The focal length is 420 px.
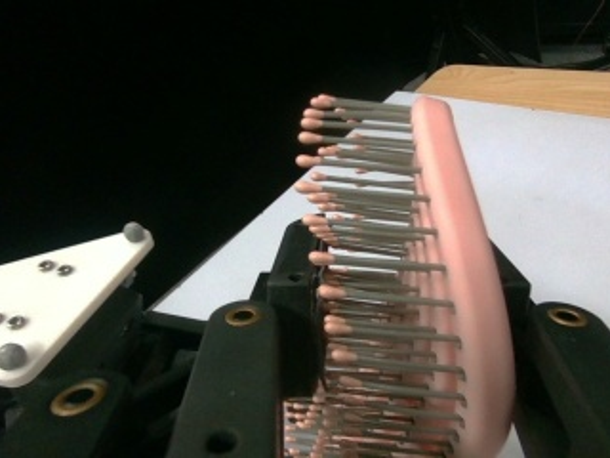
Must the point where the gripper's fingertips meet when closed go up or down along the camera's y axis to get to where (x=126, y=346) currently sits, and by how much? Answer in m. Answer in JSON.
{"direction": "down", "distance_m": 0.037}

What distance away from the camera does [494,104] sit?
47.0 cm

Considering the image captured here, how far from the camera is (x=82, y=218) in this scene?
1.120 meters

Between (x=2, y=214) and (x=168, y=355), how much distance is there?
41.41 inches

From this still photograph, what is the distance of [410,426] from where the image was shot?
77mm

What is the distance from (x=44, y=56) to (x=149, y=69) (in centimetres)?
21.8

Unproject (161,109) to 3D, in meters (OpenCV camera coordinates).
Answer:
(-0.377, -0.315, 1.126)

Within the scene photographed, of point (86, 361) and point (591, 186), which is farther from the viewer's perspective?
point (591, 186)

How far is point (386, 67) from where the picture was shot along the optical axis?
1447 millimetres

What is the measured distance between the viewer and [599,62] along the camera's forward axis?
132.8 centimetres

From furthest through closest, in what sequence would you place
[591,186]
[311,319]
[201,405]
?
1. [591,186]
2. [311,319]
3. [201,405]

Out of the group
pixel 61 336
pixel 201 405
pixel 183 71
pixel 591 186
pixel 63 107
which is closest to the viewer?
pixel 201 405

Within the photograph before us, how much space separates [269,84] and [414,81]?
0.601 metres

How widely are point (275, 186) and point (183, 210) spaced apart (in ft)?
1.020

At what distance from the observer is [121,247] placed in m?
0.144

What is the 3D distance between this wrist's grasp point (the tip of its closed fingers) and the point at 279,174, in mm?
1313

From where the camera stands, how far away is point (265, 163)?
4.480 feet

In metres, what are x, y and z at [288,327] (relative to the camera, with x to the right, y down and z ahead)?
(-0.003, 0.018, 0.077)

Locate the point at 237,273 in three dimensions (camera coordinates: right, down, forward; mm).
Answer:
(-70, 47, 447)

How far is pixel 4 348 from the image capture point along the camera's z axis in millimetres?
114

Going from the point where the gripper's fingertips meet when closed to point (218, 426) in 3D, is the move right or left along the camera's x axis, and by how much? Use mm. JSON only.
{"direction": "left", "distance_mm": 28}

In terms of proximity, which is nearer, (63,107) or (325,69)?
(63,107)

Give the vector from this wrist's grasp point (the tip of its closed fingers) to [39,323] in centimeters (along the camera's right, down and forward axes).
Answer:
(-9.4, 2.1, 1.3)

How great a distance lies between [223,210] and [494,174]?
1.081 meters

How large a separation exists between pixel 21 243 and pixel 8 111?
0.310 meters

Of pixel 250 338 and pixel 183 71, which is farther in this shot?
pixel 183 71

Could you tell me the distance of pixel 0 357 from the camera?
0.371 ft
